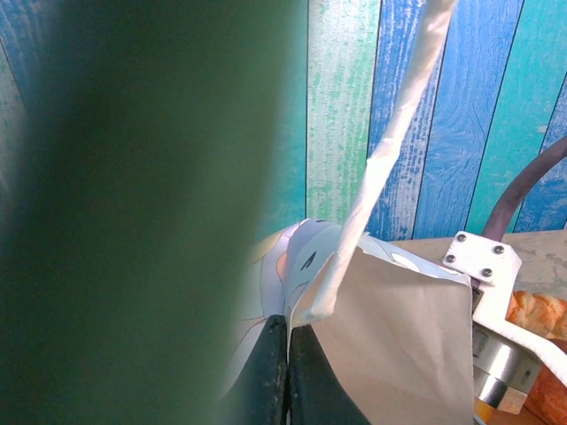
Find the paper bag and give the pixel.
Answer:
[399,354]

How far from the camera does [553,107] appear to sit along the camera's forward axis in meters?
0.521

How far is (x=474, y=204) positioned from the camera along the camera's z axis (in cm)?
59.0

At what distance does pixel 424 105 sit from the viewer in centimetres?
50.6

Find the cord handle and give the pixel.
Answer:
(399, 115)

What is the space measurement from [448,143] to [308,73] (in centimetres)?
24.6

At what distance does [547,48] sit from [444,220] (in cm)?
28.6

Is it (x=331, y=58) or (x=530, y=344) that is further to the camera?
(x=331, y=58)

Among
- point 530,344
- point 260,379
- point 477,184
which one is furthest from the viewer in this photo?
point 477,184

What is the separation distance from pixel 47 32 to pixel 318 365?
53.2cm

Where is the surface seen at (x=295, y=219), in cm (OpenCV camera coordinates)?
(1.7, 1.0, 57.7)

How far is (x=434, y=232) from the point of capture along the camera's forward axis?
61.0cm

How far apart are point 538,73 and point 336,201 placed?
345 millimetres

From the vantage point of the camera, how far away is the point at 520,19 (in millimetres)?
460

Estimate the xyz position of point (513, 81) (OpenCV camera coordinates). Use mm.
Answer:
(333, -191, 499)

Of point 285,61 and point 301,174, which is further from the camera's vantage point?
point 301,174

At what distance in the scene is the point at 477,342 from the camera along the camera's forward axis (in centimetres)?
12.4

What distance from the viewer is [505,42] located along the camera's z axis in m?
0.473

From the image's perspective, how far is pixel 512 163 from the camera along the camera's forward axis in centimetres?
55.9
